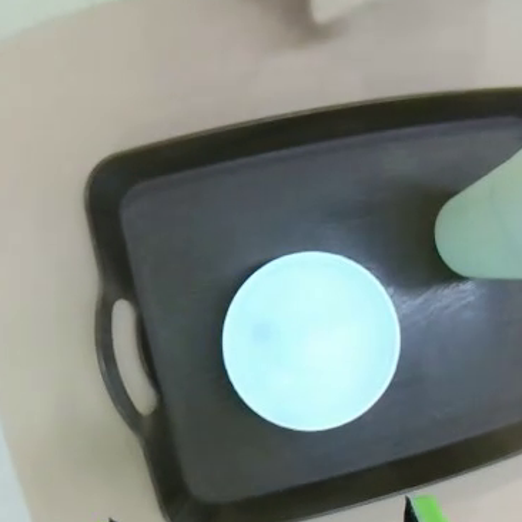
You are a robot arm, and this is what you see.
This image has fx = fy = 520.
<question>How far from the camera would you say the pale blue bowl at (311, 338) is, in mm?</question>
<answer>355 mm, roughly.</answer>
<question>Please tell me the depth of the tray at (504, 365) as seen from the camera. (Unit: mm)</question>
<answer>Around 409 mm.</answer>
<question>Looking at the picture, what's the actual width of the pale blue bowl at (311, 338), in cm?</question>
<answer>Best guess: 12.3 cm.</answer>
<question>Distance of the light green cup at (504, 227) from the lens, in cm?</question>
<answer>The depth is 26.6 cm.</answer>
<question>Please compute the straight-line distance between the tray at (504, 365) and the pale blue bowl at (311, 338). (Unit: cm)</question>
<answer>Around 19.3 cm.</answer>
